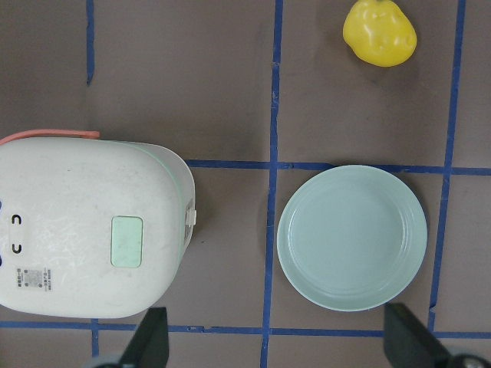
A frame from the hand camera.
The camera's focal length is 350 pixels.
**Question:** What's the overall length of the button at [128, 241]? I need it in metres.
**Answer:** Around 0.045 meters

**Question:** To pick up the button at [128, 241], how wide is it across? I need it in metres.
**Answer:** Around 0.026 meters

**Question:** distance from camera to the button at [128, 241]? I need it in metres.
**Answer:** Around 0.303 meters

